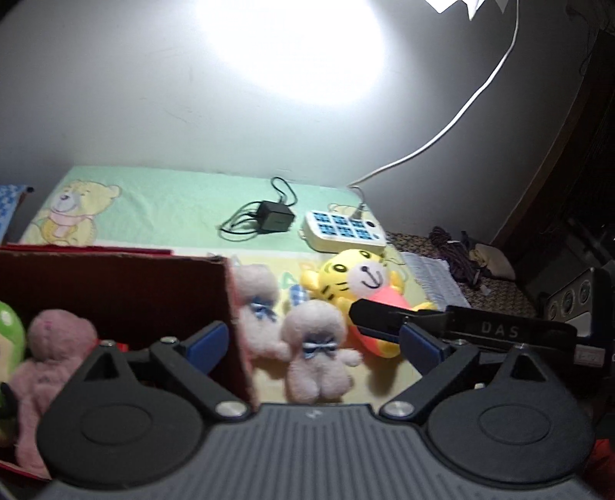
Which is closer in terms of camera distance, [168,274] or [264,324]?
[168,274]

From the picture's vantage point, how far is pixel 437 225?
3.422 ft

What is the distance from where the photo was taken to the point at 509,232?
1.177m

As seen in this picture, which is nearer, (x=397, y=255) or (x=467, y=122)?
(x=397, y=255)

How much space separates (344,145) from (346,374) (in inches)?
22.51

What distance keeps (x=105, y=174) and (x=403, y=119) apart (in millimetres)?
745

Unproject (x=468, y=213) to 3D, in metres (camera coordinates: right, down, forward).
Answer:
(0.626, -0.175, 1.060)

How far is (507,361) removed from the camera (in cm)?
7.4

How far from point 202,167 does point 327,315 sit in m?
0.484

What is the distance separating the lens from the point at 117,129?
0.463 metres

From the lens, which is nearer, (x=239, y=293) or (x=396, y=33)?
(x=239, y=293)

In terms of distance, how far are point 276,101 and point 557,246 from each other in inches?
97.16

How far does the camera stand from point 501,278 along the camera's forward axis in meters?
1.052

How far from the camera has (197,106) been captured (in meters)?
0.508

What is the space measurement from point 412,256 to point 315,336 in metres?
0.638

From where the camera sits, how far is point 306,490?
0.036 meters

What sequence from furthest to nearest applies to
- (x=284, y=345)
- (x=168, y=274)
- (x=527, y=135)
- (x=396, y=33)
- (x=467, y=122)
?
(x=527, y=135) → (x=467, y=122) → (x=396, y=33) → (x=284, y=345) → (x=168, y=274)

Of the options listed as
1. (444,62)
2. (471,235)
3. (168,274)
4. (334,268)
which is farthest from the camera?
(471,235)

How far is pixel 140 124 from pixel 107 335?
46.3 cm

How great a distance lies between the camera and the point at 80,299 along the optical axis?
205 mm

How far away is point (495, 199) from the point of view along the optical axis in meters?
1.060

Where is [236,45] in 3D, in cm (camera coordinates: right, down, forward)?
(-16.2, -42.1, 44.3)

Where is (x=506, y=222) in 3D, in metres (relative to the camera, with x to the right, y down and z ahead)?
(0.942, -0.165, 1.193)
